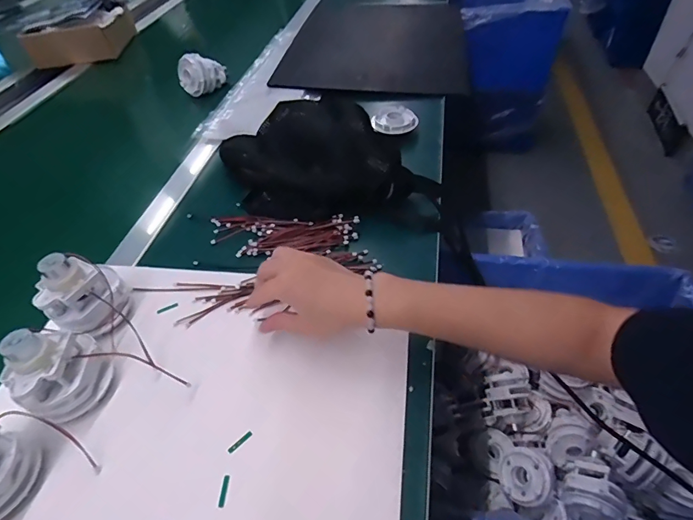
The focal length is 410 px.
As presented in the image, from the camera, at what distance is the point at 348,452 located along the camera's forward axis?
34.3cm

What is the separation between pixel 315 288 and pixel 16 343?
0.767ft

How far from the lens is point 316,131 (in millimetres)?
518

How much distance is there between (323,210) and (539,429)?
48.8 cm

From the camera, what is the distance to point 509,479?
0.578 m

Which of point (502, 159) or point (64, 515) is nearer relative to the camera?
point (64, 515)

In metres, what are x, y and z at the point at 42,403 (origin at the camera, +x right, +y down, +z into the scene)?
(-0.248, 0.117, 0.335)

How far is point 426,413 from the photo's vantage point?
0.345 metres

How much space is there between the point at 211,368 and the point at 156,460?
82 mm

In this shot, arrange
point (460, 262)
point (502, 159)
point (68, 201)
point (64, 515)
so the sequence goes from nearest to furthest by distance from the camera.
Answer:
point (64, 515) → point (460, 262) → point (68, 201) → point (502, 159)

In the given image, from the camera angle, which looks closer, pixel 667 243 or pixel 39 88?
pixel 39 88

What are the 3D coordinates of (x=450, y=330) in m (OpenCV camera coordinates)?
(0.086, 0.058, 0.341)

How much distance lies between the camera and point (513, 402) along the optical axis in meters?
0.639

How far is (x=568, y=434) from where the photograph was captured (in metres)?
0.605

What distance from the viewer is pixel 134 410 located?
34.8cm

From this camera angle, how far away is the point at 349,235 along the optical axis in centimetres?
48.3

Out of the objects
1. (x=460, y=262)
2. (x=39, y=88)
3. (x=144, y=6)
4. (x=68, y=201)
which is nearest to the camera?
(x=460, y=262)

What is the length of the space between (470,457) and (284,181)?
0.495m

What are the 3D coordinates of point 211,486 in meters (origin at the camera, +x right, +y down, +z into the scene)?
(-0.103, 0.173, 0.315)

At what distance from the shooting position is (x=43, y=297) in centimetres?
38.2

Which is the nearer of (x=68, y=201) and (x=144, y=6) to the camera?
(x=68, y=201)

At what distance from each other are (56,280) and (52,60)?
2.719ft

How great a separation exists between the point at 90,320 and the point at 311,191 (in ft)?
0.886
